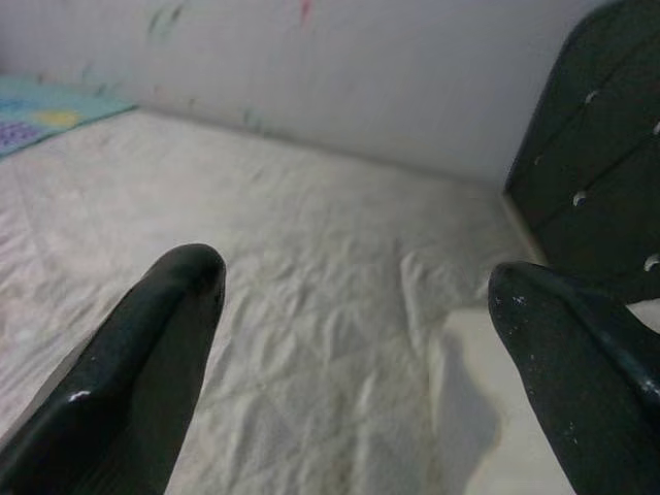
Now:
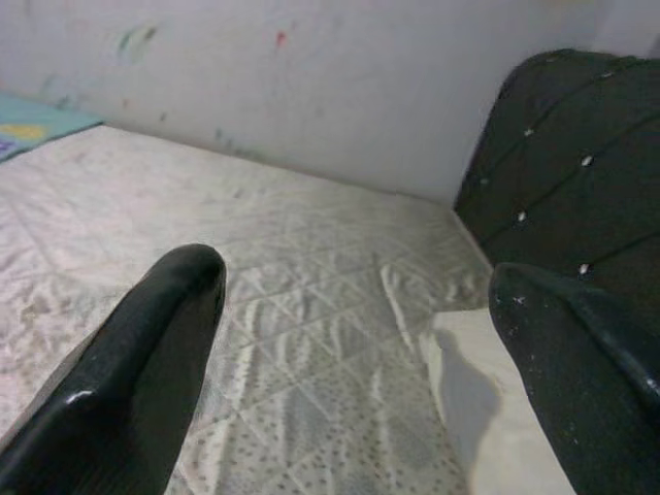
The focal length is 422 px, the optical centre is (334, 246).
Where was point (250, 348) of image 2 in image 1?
[224, 342]
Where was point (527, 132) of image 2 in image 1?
[588, 98]
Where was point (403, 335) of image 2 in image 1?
[412, 336]
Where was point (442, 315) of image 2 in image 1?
[458, 313]
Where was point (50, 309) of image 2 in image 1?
[23, 293]
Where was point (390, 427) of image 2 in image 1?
[371, 446]
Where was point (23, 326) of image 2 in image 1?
out of view
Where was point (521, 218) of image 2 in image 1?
[578, 199]
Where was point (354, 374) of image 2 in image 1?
[339, 380]
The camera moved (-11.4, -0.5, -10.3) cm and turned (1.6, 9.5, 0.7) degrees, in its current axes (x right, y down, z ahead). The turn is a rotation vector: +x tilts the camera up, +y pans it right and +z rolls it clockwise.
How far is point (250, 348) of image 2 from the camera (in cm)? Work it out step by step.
Match in image 1: (224, 342)
Lens distortion: small
Corrected for the turn = (224, 342) rotated by (-1.6, -9.5, -0.7) degrees = (145, 363)
Shift in x = 145 − 250 = -105 px
Pixels from centre = 145 − 334 = -189 px
Depth = (focal length × move right − pixels from centre × move ahead) / shift = (422 × (-11.4) − (-189) × (-10.3)) / (-105) = (-4810.8 − 1946.7) / (-105) = -6757.5 / (-105) = 64.4 cm
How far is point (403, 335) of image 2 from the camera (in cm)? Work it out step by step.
Match in image 1: (412, 336)
Lens distortion: small
Corrected for the turn = (412, 336) rotated by (-1.6, -9.5, -0.7) degrees = (343, 346)
Shift in x = 343 − 403 = -60 px
Pixels from centre = 343 − 334 = 9 px
Depth = (focal length × move right − pixels from centre × move ahead) / shift = (422 × (-11.4) − 9 × (-10.3)) / (-60) = (-4810.8 − (-92.7)) / (-60) = -4718.1 / (-60) = 78.6 cm
